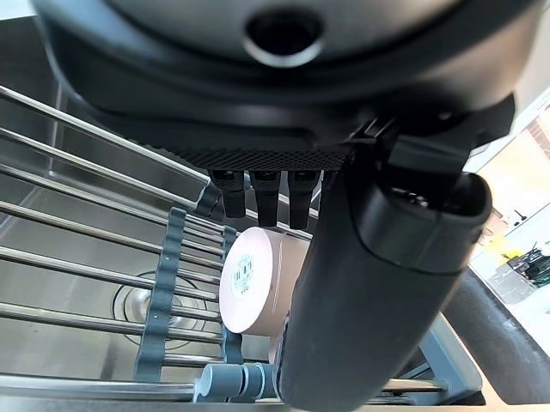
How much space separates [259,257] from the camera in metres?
0.167

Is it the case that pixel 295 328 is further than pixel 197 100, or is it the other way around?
pixel 295 328

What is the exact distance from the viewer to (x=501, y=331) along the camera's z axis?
0.402m

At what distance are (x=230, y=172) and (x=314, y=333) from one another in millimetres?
83

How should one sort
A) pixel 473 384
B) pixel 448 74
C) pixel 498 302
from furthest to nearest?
pixel 498 302 → pixel 473 384 → pixel 448 74

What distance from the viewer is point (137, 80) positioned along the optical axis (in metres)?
0.049

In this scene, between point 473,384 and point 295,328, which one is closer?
point 295,328

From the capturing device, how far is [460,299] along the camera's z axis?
469 mm

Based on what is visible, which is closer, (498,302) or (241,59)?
(241,59)

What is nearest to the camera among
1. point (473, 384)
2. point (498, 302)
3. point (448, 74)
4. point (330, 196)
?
point (448, 74)

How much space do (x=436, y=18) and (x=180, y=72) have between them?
0.147ft

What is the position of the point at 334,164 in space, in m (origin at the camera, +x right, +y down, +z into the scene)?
(0.015, -0.016, 0.081)

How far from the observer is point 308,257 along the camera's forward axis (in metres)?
0.075

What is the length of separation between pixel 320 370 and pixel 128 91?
0.282ft

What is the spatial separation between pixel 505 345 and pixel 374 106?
0.508 meters

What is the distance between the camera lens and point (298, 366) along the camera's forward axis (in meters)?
0.082

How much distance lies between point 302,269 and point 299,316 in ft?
0.045

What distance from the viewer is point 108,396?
0.292ft

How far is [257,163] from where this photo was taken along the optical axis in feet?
0.281

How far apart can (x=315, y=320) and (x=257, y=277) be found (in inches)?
3.71

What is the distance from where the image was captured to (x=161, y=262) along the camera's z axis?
19.8 cm

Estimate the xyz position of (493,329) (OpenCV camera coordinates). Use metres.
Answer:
(0.329, 0.180, 0.410)

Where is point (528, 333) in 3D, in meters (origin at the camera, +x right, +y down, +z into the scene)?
(0.357, 0.173, 0.376)
